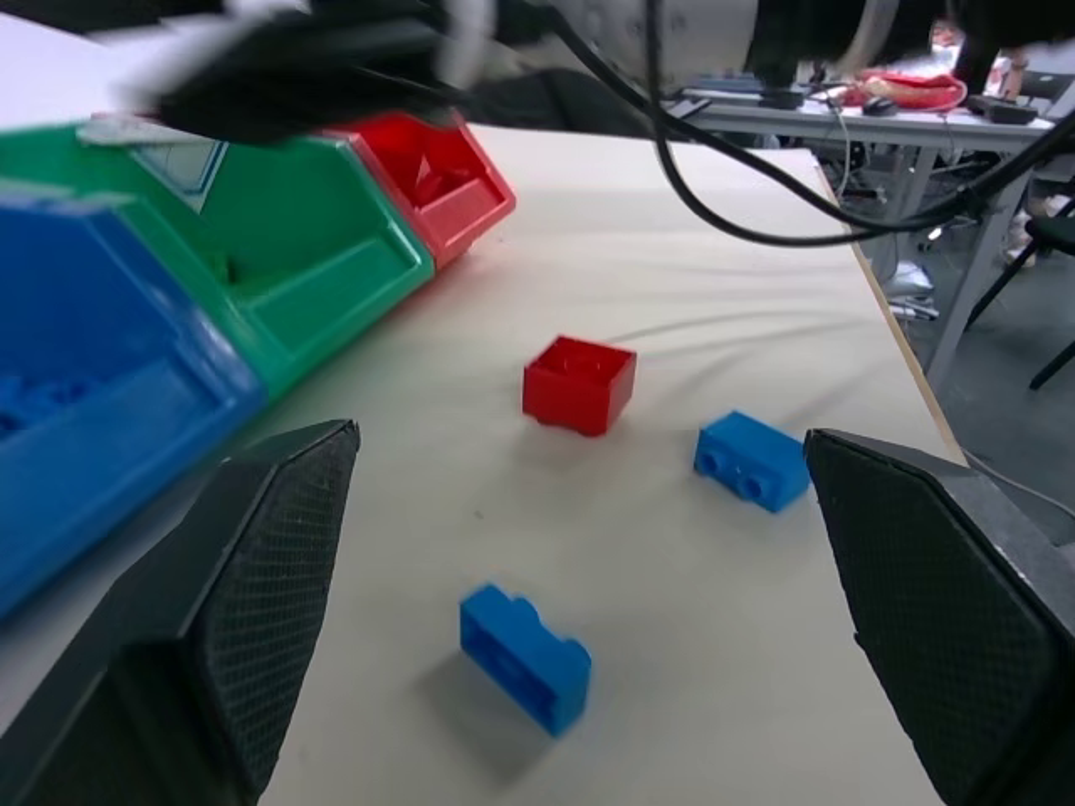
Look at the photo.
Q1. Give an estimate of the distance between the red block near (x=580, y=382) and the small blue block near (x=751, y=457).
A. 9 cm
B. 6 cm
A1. B. 6 cm

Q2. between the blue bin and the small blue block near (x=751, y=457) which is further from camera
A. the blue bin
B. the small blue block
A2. B. the small blue block

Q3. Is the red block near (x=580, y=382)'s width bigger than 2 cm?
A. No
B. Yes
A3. B. Yes

